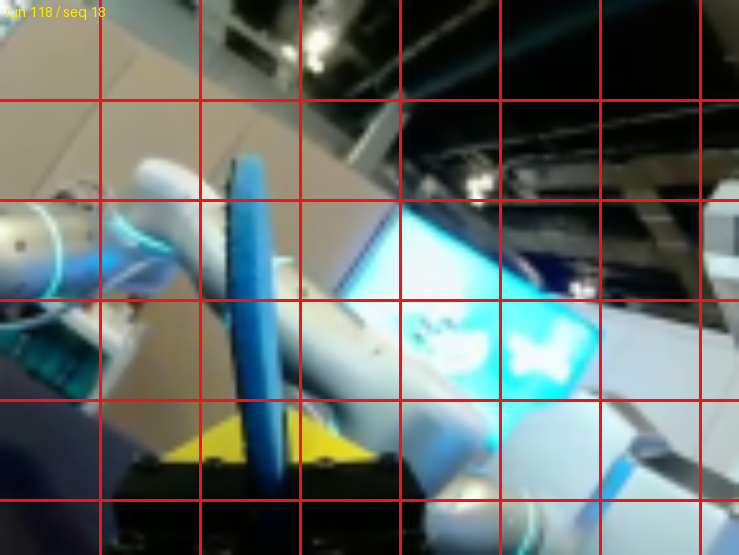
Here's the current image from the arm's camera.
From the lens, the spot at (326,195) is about 7.2 feet away.
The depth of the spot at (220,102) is 6.9 feet.
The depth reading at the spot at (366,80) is 22.6 feet.
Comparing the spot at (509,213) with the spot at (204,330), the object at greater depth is the spot at (509,213).
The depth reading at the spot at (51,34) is 6.1 feet.
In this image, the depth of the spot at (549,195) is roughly 23.2 feet.
